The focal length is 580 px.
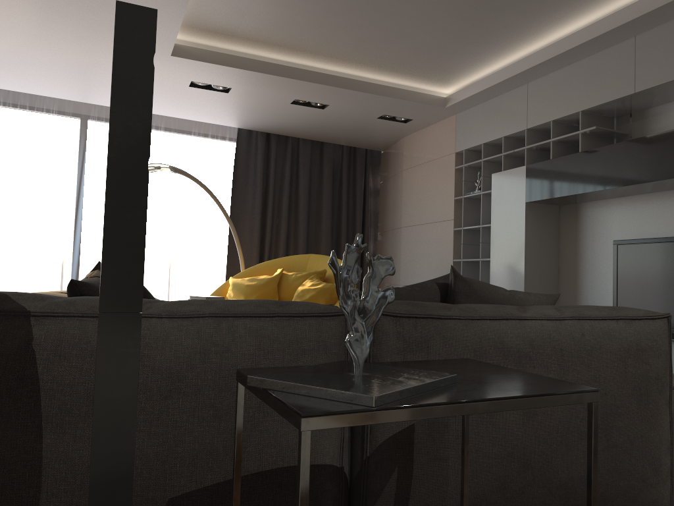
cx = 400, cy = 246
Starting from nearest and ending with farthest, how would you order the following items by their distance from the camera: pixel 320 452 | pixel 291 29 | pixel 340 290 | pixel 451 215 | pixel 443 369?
pixel 340 290 < pixel 443 369 < pixel 320 452 < pixel 291 29 < pixel 451 215

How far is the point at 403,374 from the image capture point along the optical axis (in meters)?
1.12

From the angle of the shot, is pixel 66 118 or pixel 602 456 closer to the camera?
pixel 602 456

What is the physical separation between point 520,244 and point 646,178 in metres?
1.36

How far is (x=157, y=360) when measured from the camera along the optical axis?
4.59 feet

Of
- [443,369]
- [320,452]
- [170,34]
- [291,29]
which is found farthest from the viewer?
[291,29]

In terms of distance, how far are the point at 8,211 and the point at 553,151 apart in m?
5.50

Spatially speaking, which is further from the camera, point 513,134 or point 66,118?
point 66,118

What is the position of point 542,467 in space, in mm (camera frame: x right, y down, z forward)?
(407, 632, 1664)

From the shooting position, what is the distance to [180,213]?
274 inches

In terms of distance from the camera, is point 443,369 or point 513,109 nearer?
point 443,369

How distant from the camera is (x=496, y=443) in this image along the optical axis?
1623mm

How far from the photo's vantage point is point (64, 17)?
13.1 feet

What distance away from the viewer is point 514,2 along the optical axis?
13.1 ft

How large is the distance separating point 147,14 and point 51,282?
20.0 feet

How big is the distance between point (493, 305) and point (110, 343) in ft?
3.70

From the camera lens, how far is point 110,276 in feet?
3.47

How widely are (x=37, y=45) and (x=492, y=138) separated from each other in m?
3.84

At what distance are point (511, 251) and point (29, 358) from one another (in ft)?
13.8

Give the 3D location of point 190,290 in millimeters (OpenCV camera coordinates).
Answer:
(-2524, 516, 6952)

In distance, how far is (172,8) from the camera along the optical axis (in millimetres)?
3801

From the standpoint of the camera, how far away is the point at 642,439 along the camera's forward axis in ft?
5.90

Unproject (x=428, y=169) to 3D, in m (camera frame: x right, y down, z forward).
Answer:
(0.31, -0.87, 6.50)
